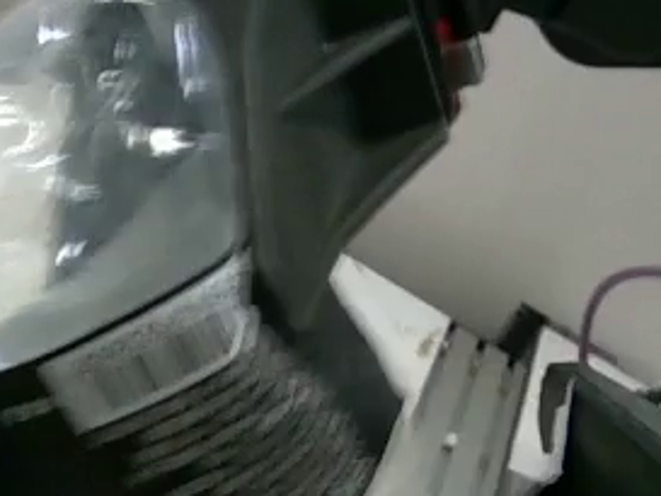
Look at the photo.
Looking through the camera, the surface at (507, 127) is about 77 centimetres away.
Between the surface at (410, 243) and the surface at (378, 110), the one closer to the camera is the surface at (378, 110).
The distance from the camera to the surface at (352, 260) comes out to 81 centimetres.
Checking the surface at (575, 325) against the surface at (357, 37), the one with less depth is the surface at (357, 37).
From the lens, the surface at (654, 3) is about 25 centimetres away.
